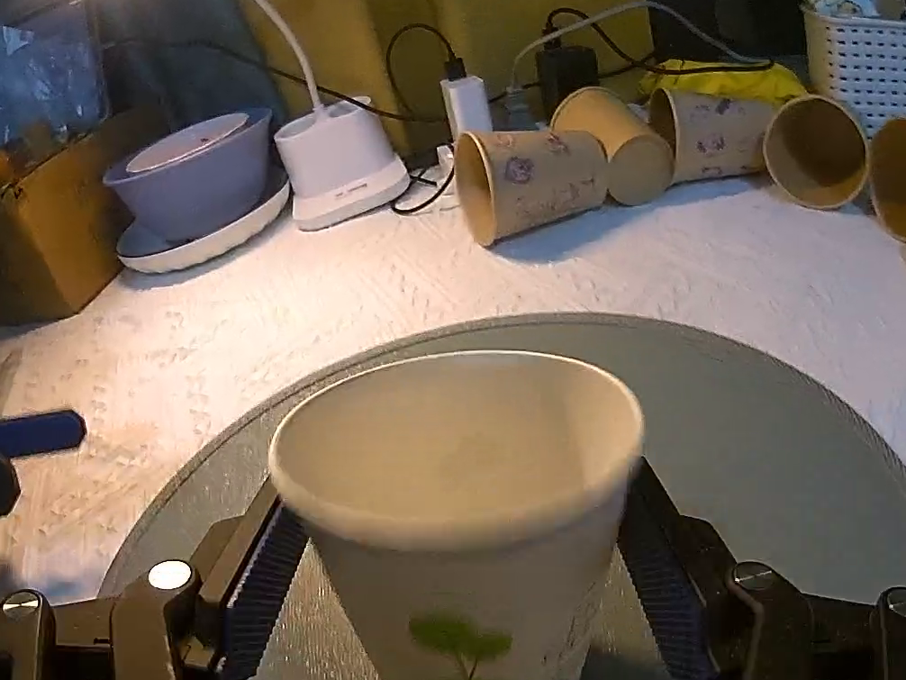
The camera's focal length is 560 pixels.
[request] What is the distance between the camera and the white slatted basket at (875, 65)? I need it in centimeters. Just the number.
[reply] 28.5
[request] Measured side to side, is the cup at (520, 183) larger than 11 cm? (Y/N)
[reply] N
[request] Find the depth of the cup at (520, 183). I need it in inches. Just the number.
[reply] 12.2
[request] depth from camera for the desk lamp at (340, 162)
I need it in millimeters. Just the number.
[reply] 452
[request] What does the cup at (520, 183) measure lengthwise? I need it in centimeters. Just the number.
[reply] 9.9
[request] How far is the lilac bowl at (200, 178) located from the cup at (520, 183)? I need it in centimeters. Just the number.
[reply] 25.6
